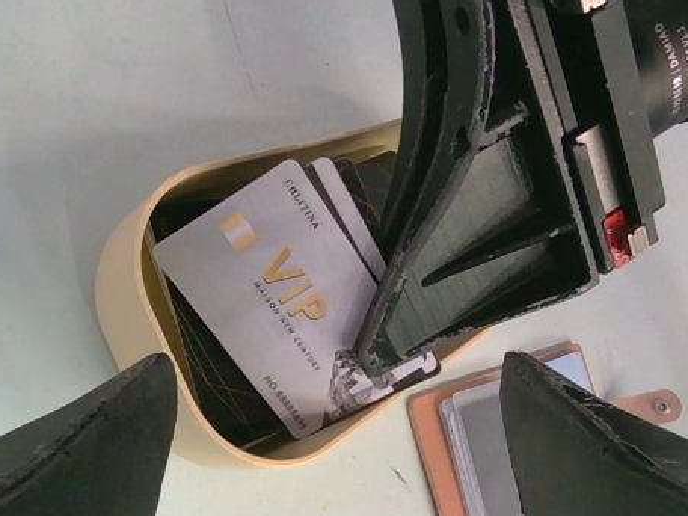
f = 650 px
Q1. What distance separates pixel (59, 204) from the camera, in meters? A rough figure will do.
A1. 0.22

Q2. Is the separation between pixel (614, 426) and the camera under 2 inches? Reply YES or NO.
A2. NO

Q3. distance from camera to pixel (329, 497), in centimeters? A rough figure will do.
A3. 26

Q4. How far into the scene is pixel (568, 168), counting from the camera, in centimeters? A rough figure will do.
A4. 19

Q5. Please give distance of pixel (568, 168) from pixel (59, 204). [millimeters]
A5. 164

